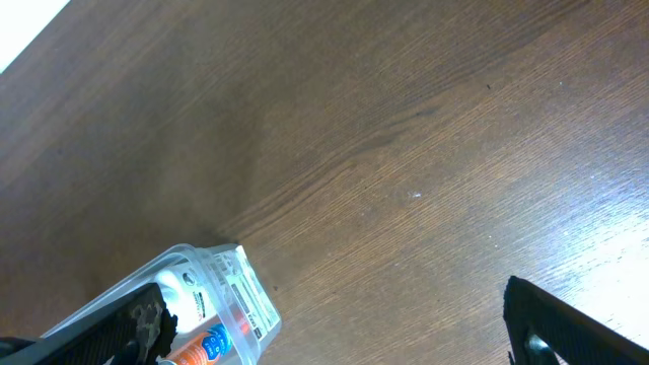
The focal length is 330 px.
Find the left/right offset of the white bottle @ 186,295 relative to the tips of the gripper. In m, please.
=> Left by 0.120m.
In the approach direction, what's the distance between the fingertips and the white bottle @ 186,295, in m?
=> 0.148m.
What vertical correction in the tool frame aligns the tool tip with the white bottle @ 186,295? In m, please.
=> Down by 0.140m.
